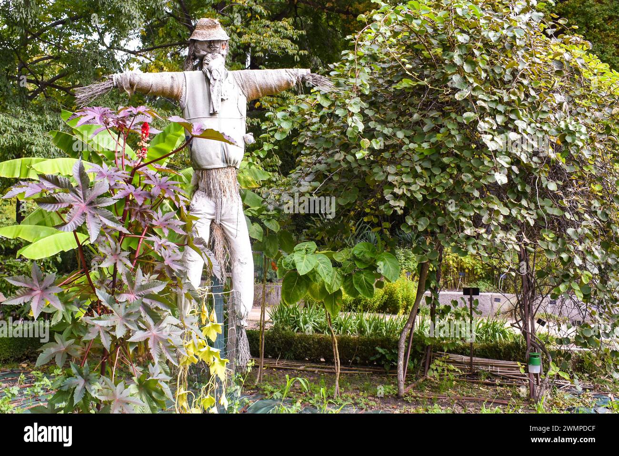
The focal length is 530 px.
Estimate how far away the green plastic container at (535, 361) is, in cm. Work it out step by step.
Edge pixels: (534, 352), (534, 374)
True size ≈ 14.7 cm
Size in the image = 374 − 352 = 22 px
Depth = focal length × true size / size in the image = 530 × 14.7 / 22 = 354.1 cm
